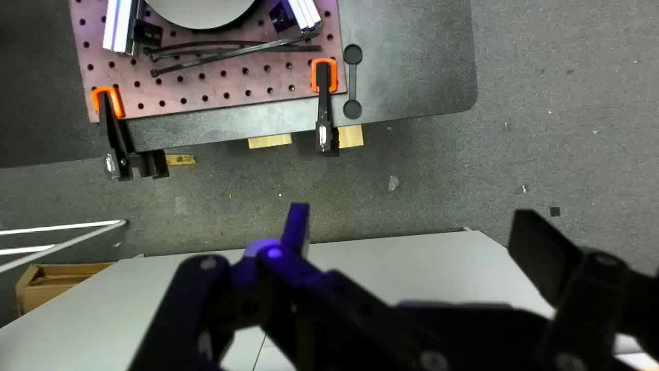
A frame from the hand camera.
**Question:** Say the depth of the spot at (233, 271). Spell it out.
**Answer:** eleven centimetres

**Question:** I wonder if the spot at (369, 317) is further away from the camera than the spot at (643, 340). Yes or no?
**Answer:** no

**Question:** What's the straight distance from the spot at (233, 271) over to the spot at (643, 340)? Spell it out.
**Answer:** thirteen centimetres

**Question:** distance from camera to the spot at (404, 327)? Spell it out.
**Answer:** eight centimetres

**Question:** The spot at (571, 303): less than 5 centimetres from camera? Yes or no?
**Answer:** no

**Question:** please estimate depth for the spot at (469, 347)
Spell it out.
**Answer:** eight centimetres

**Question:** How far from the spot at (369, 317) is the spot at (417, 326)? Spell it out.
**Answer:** one centimetre

